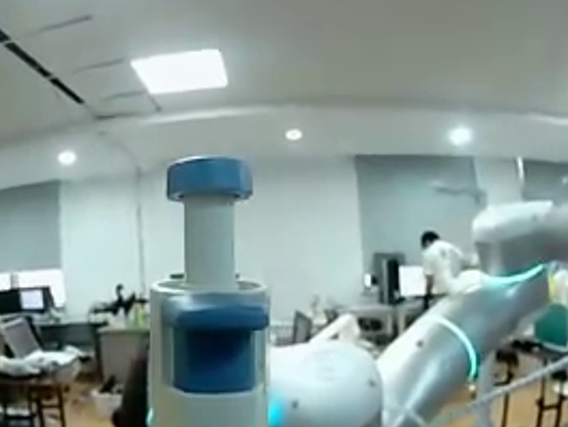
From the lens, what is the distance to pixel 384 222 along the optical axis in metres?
5.529

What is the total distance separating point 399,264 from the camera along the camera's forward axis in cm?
523.4

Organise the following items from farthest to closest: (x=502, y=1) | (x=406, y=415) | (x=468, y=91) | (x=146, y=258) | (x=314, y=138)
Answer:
(x=146, y=258), (x=314, y=138), (x=468, y=91), (x=502, y=1), (x=406, y=415)

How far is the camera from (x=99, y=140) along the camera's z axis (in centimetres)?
404.8

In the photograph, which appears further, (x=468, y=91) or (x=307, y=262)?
(x=307, y=262)

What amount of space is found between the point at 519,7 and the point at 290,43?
149.9cm

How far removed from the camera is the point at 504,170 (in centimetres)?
574.3

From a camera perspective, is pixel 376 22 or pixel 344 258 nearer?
pixel 376 22

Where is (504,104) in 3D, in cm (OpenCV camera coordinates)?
(209.2, -109.4, 387.1)

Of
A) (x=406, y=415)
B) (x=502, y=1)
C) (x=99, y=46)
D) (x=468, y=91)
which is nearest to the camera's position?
(x=406, y=415)

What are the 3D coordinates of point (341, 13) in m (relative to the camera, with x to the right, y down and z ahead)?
(0.374, -1.184, 2.507)

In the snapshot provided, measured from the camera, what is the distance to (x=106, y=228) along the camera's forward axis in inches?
209.09

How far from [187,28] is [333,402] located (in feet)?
8.518

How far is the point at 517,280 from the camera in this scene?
580 millimetres

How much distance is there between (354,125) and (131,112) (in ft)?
6.963

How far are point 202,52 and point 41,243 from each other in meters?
3.810

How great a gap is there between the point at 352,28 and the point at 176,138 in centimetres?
232.4

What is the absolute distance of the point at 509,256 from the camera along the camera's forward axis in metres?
0.584

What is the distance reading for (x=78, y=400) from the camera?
382.7 centimetres

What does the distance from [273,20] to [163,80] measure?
0.992 metres

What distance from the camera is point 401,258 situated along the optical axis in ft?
17.723

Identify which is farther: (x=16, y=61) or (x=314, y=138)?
(x=314, y=138)

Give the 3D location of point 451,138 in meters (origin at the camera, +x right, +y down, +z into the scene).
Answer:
(1.898, -0.895, 4.892)
